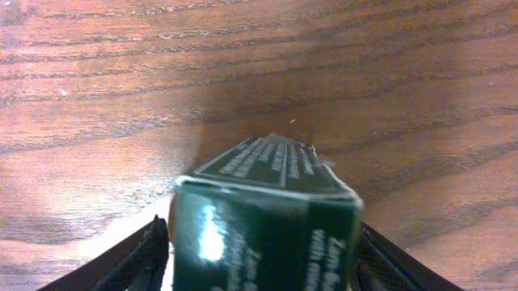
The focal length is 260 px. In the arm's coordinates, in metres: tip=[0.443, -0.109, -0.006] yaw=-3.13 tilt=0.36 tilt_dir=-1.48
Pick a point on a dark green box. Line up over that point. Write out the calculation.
Dark green box: pixel (267, 225)
Spot straight below the gripper: (256, 240)
Error right in the picture ≈ 0.004 m
Error up in the picture ≈ 0.013 m
Picture right, in the arm's axes = (cos(yaw), sin(yaw)) = (cos(-3.13), sin(-3.13)) = (-1.000, -0.012)
Picture up, in the arm's axes = (-sin(yaw), cos(yaw)) = (0.012, -1.000)
Move = error right × picture right + error up × picture up = 0.004 × (-1.000, -0.012) + 0.013 × (0.012, -1.000) = (-0.004, -0.013) m
New position = tip + move = (0.443, -0.109) + (-0.004, -0.013) = (0.439, -0.122) m
Distance to move = √((-0.004)² + (-0.013)²) = 0.014 m
Lined up already (within 0.02 m)? 0.014 < 0.02, so yes
